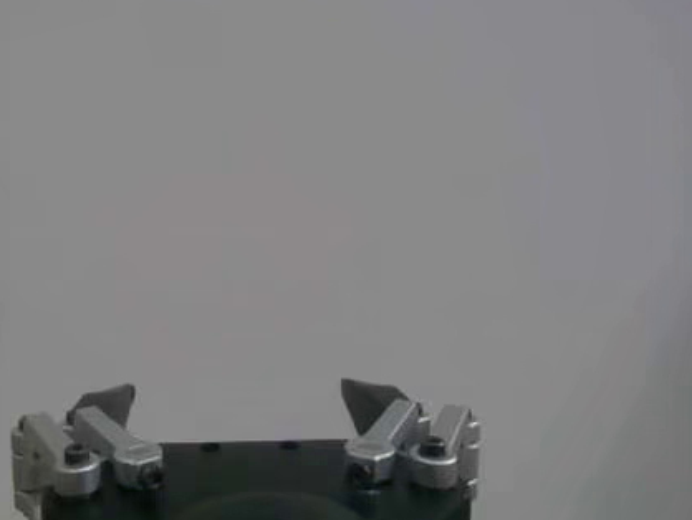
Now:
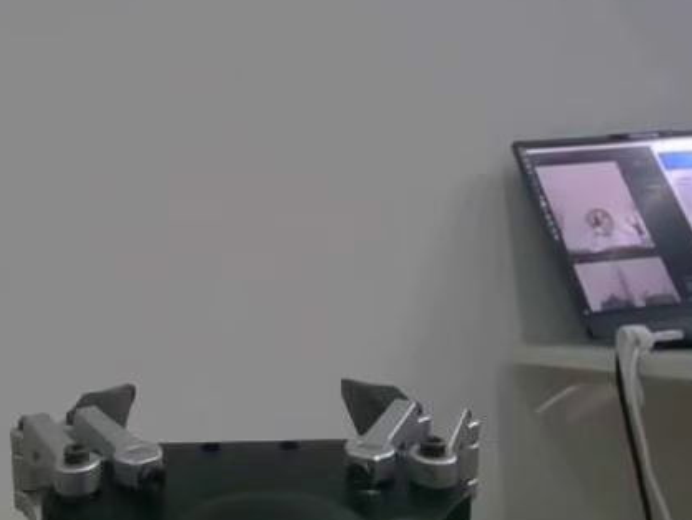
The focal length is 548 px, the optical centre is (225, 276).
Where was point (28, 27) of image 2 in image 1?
[182, 75]
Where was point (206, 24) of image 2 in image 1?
[372, 68]
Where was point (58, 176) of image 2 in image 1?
[198, 233]
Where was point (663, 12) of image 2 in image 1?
out of view
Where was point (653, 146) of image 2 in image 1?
out of view
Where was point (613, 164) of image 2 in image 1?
out of view
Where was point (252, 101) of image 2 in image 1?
[420, 158]
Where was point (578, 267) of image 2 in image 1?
out of view
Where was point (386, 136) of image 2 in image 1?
[591, 205]
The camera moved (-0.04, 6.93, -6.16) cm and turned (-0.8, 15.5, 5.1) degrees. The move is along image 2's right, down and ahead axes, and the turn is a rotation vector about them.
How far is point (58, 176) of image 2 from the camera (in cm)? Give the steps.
Match in image 1: (198, 233)
Lens distortion: small
Without the rotation = (198, 233) rotated by (0.8, -15.5, -5.1) degrees = (39, 232)
Disparity in y = 232 - 176 = 56 px
Pixels from centre = 232 - 276 = -44 px
Depth = (focal length * move down - pixels from centre * move ahead) / disparity = (548 * 6.93 - (-44) * (-6.16)) / 56 = (3797.64 - 271.04) / 56 = 3526.6 / 56 = 63.0 cm
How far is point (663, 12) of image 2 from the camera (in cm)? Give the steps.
Match in image 1: out of view, so can't triangulate
Depth by eye: about 73.7 cm
